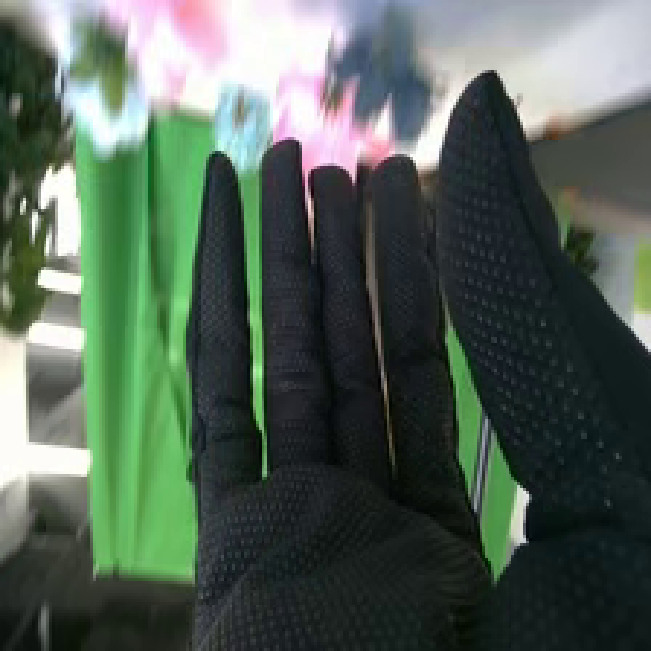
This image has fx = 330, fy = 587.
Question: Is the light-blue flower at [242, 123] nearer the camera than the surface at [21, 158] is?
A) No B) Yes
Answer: B

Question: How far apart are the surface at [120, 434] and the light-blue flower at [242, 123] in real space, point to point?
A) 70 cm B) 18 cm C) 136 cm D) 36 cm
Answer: C

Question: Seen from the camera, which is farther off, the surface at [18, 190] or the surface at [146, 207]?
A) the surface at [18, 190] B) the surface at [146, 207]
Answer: A

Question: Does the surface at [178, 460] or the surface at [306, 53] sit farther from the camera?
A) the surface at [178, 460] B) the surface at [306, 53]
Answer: A

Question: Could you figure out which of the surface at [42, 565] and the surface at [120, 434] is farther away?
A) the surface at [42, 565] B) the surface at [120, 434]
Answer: A

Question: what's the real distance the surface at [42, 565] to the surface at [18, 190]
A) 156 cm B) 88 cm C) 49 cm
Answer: A

